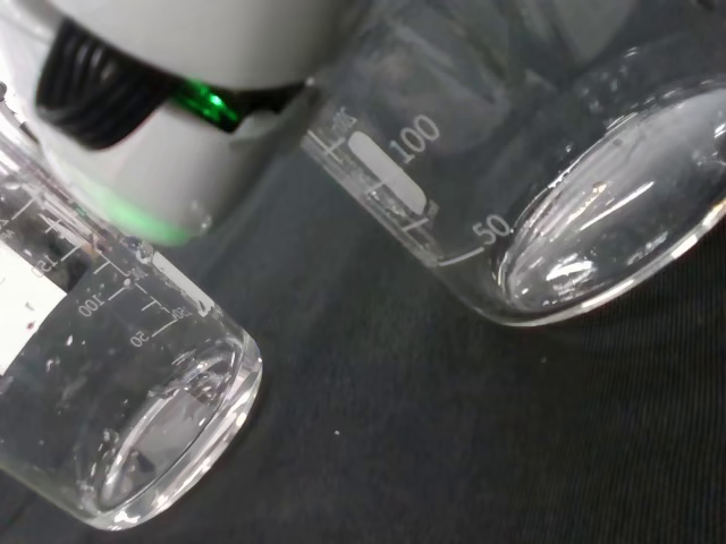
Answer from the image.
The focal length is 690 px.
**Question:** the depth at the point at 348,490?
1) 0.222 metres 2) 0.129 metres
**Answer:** 2) 0.129 metres

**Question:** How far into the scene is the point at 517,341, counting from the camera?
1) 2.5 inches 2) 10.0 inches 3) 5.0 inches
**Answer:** 3) 5.0 inches

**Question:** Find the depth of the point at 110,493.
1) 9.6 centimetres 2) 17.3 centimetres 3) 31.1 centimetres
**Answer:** 2) 17.3 centimetres

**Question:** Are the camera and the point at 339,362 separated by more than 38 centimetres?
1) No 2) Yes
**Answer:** 1) No

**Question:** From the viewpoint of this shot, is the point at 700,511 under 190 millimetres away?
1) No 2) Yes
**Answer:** 2) Yes

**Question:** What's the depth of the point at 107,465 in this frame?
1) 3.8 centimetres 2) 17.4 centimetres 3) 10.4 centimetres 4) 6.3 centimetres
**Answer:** 2) 17.4 centimetres

